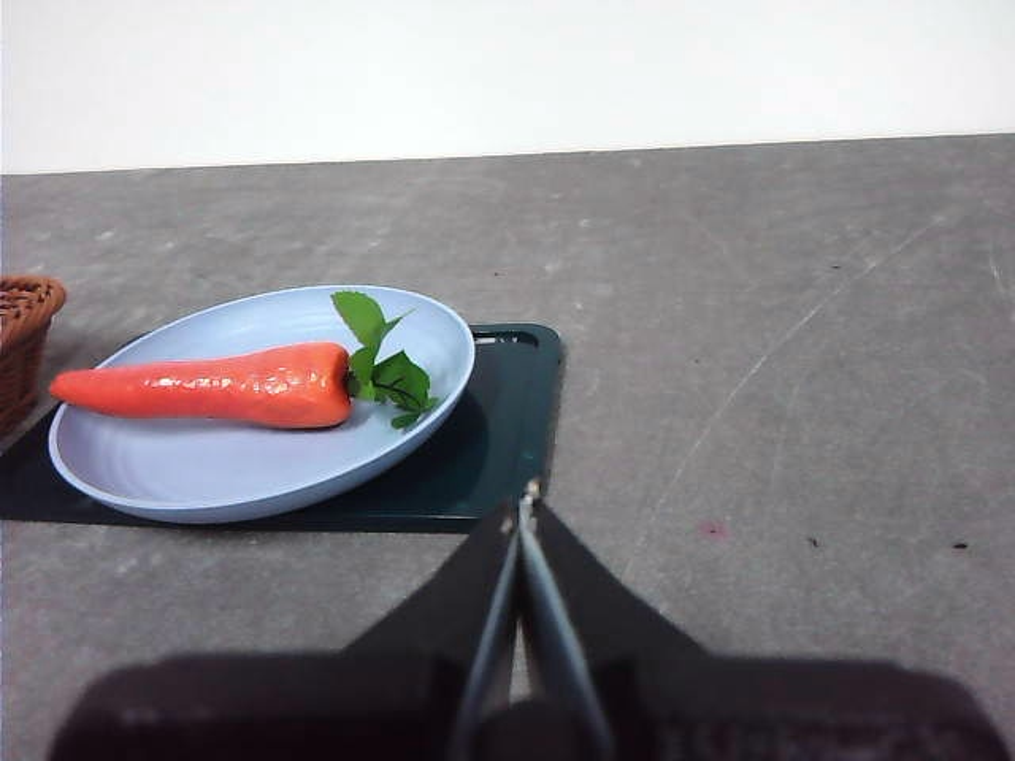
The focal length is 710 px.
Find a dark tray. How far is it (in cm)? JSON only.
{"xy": [478, 463], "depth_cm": 33.0}
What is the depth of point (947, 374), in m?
0.362
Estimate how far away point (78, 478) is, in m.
0.306
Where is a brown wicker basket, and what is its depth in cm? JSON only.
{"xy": [29, 300], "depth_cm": 38.2}
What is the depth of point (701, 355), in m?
0.398
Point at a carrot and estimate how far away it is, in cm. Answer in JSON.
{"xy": [287, 387], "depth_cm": 32.9}
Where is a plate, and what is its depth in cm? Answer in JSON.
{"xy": [178, 471], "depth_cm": 33.6}
